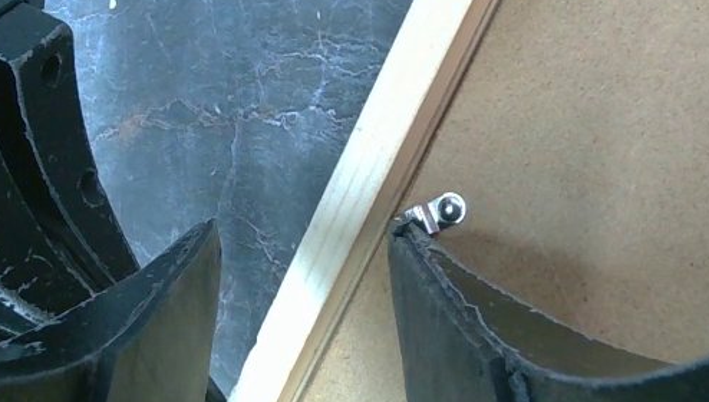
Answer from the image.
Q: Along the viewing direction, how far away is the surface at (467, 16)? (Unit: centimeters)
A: About 14.7 centimeters from the camera.
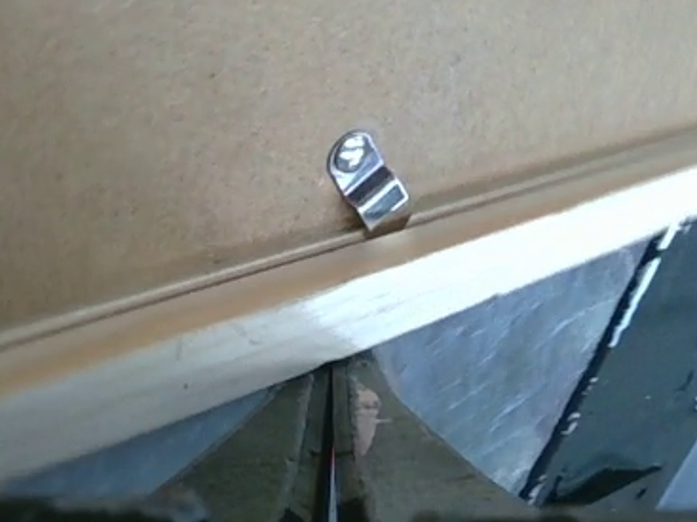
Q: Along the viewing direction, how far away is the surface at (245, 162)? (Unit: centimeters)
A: About 11.3 centimeters from the camera.
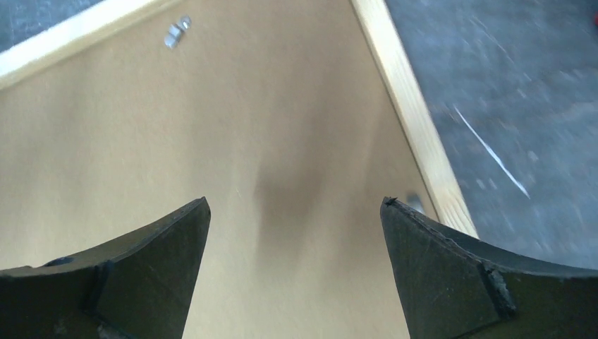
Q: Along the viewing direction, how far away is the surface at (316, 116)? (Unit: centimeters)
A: About 20.0 centimeters from the camera.
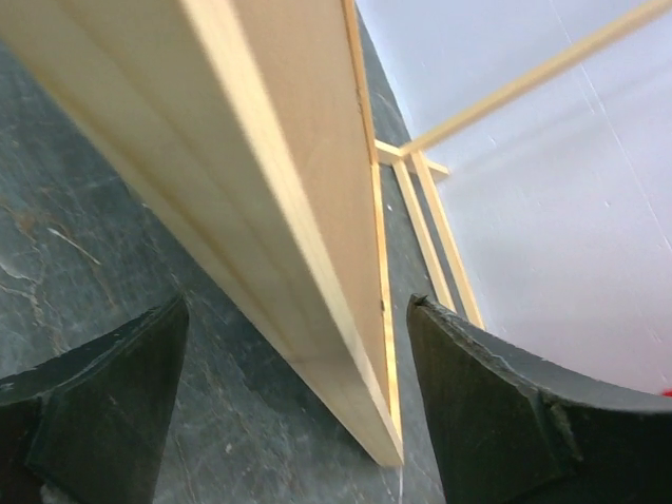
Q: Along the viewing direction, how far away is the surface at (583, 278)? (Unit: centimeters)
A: About 62.4 centimeters from the camera.
